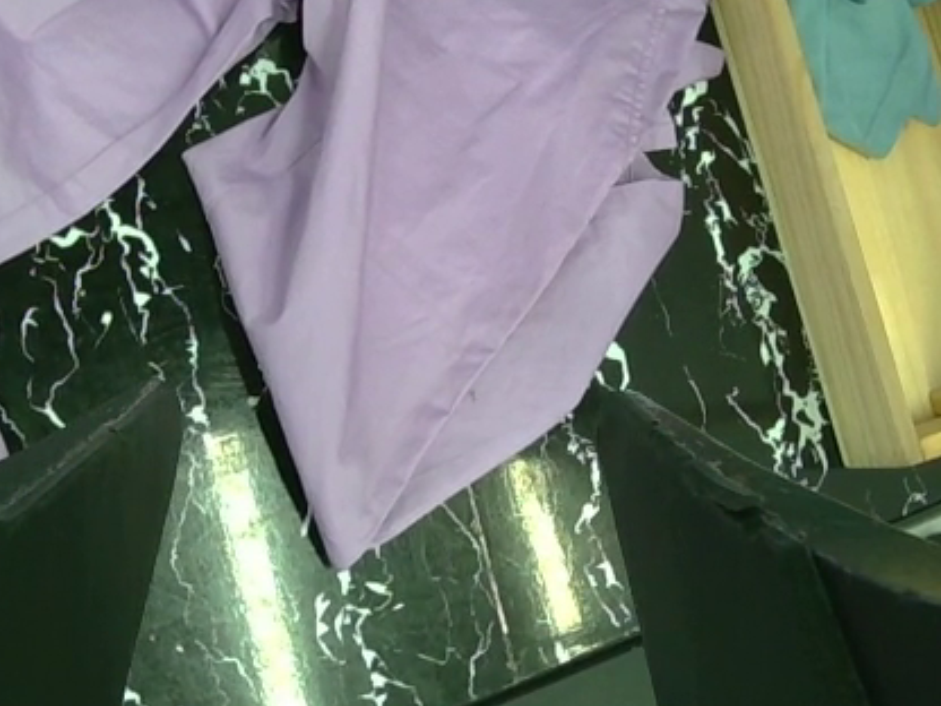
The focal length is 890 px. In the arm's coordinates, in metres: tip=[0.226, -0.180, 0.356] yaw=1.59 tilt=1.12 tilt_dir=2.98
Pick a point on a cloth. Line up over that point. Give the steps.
Cloth: pixel (446, 225)
Spot straight below the gripper: (163, 466)
Gap right in the image: about 0.157 m
Gap up in the image: about 0.147 m
Image right, in the arm's axes = (cos(yaw), sin(yaw)) = (cos(1.59), sin(1.59)) = (-0.019, 1.000)
Image up, in the arm's axes = (-sin(yaw), cos(yaw)) = (-1.000, -0.019)
Move = gap right * image right + gap up * image up = 0.157 * (-0.019, 1.000) + 0.147 * (-1.000, -0.019) = (-0.150, 0.154) m
Target = tip + move = (0.226, -0.180) + (-0.150, 0.154) = (0.076, -0.026) m
Length of the move = sqrt((-0.150)^2 + 0.154^2) = 0.215 m
Lined up to begin with (within 0.02 m)? 0.215 >= 0.02, so no
